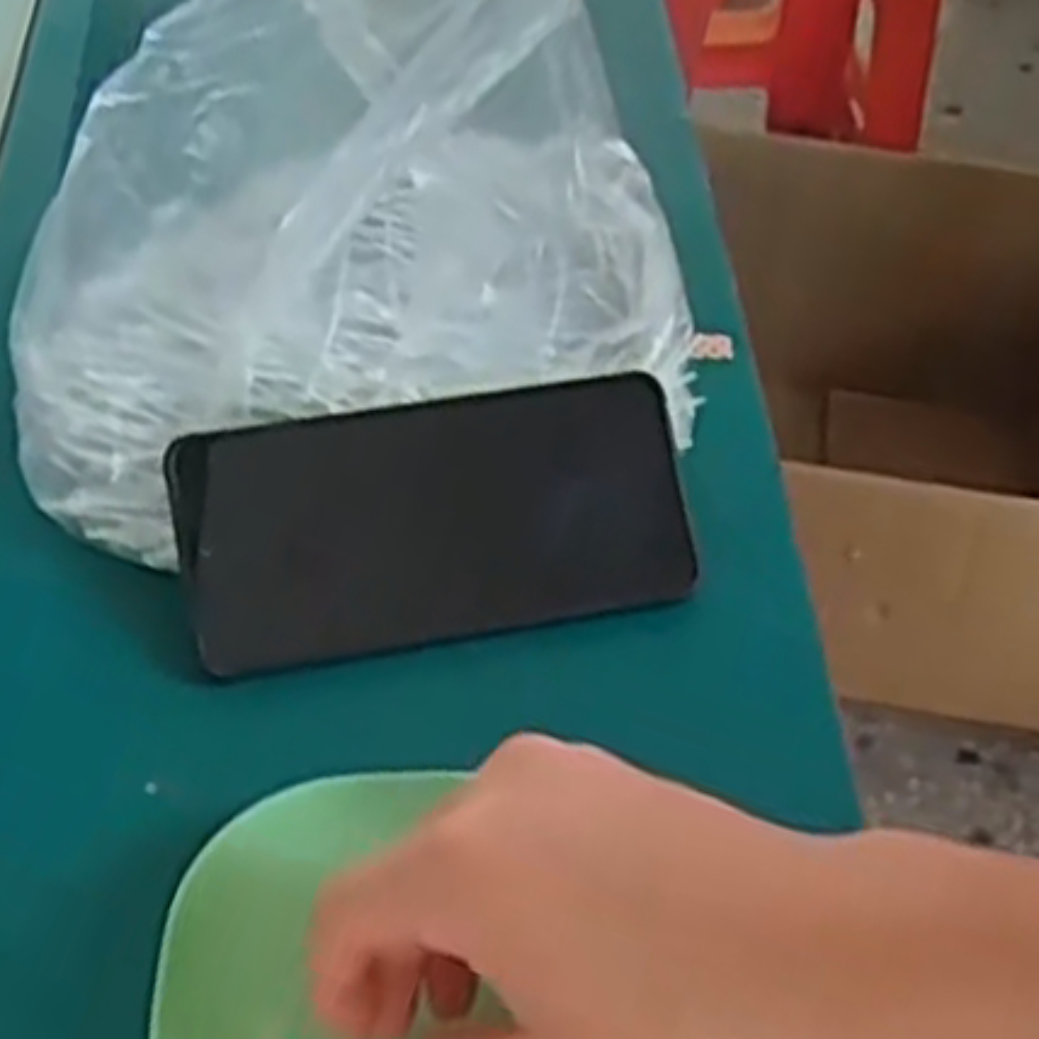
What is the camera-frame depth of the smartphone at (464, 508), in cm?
51.6
